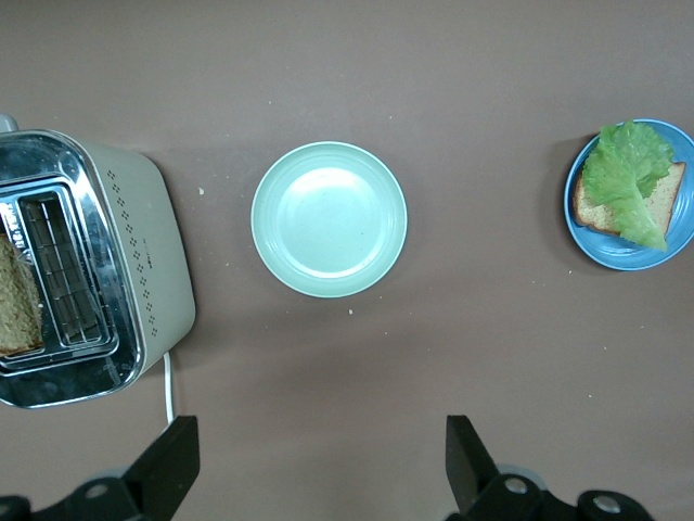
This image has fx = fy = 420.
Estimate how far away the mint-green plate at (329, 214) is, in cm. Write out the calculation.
True size ≈ 19.8 cm
Edge pixels: (329, 142), (329, 296)
Size in the image = 296 - 142 = 154 px
Depth = focal length × true size / size in the image = 420 × 19.8 / 154 = 54.0 cm
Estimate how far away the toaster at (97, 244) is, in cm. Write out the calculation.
True size ≈ 23.8 cm
Edge pixels: (97, 144), (97, 396)
Size in the image = 396 - 144 = 252 px
Depth = focal length × true size / size in the image = 420 × 23.8 / 252 = 39.7 cm
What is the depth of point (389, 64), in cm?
53.6
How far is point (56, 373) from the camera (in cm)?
38.6
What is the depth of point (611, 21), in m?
0.541
